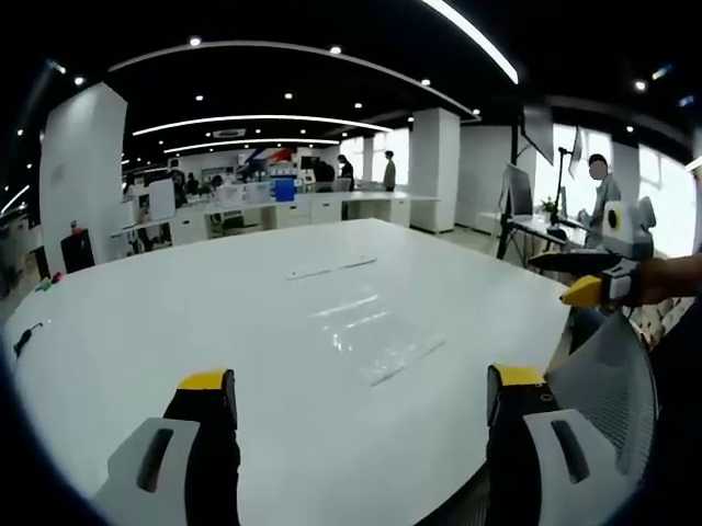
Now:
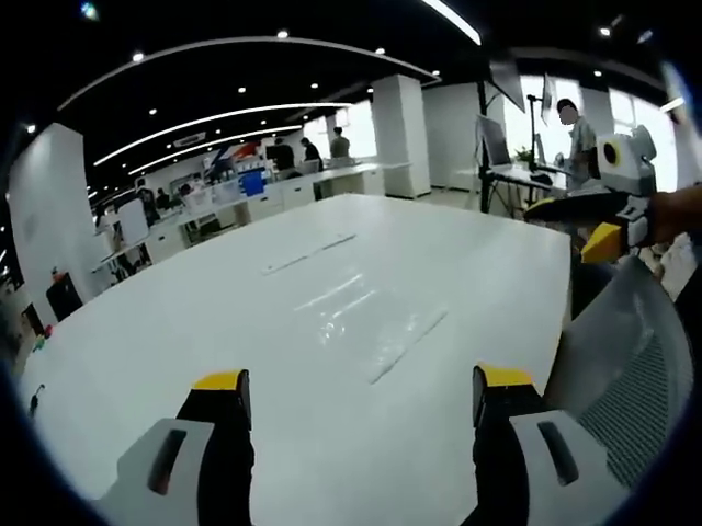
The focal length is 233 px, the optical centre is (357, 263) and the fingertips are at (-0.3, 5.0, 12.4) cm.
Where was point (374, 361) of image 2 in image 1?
[376, 369]
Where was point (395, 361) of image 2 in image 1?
[395, 372]
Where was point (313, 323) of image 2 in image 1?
[323, 331]
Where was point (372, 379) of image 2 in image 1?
[371, 383]
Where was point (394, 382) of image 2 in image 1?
[391, 394]
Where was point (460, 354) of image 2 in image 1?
[451, 379]
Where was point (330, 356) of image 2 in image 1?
[335, 362]
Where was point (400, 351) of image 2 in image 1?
[401, 365]
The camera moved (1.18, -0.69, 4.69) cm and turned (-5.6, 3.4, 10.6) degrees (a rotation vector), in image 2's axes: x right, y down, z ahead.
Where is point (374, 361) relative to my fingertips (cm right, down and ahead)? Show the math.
In image 1: (376, 369)
Lens distortion: too large to triangulate
Estimated depth ≈ 28.2 cm
Right of the camera ≈ 2.2 cm
Down from the camera ≈ 12.6 cm
Offset = (right, down, depth) - fingertips = (2.2, 12.6, 28.2) - (-0.3, 5.0, 12.4) = (2.5, 7.6, 15.8) cm
Between the fingers? no
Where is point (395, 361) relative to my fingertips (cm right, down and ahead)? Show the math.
In image 1: (395, 372)
Lens distortion: too large to triangulate
Estimated depth ≈ 27.8 cm
Right of the camera ≈ 4.8 cm
Down from the camera ≈ 12.5 cm
Offset = (right, down, depth) - fingertips = (4.8, 12.5, 27.8) - (-0.3, 5.0, 12.4) = (5.1, 7.5, 15.4) cm
Between the fingers? no
